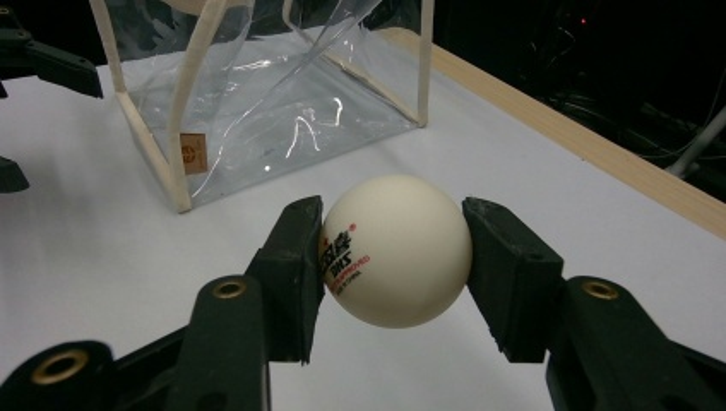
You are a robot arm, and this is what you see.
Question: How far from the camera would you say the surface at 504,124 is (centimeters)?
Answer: around 39.9 cm

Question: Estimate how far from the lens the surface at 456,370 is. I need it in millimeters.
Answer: around 210 mm

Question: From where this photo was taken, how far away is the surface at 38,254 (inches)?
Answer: around 9.7 in

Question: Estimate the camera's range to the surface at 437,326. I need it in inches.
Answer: around 9.0 in

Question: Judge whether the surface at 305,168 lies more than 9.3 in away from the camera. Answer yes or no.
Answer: yes

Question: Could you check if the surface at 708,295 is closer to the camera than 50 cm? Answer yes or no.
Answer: yes

